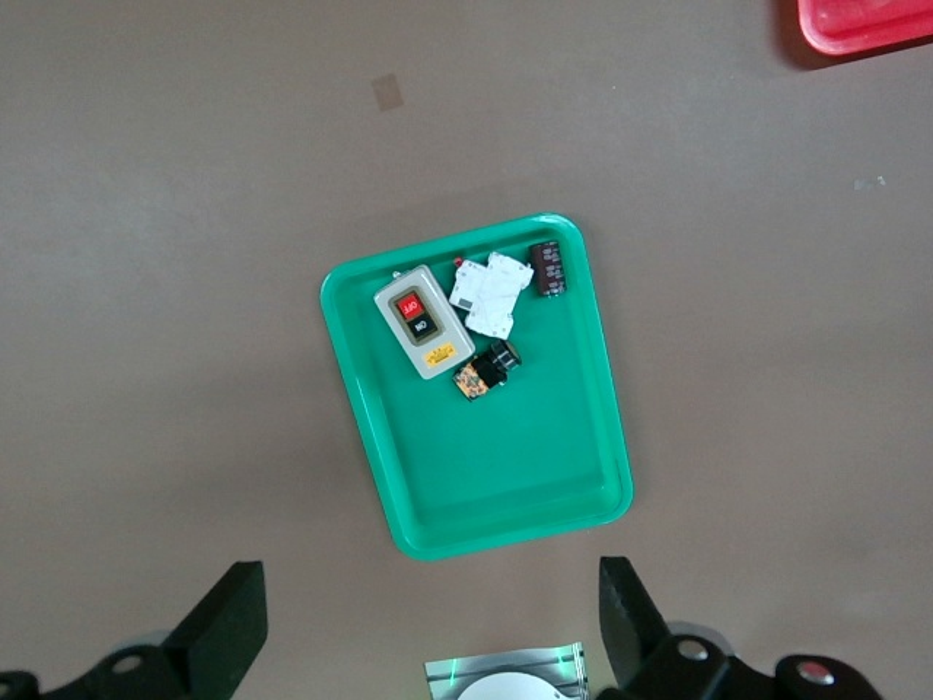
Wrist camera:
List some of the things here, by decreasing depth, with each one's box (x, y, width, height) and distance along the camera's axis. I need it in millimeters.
1. green plastic tray: [321, 213, 313, 347]; 615 mm
2. black cylindrical capacitor: [529, 241, 38, 55]; 542 mm
3. white plastic component: [450, 252, 84, 88]; 542 mm
4. white plastic component: [373, 265, 102, 114]; 528 mm

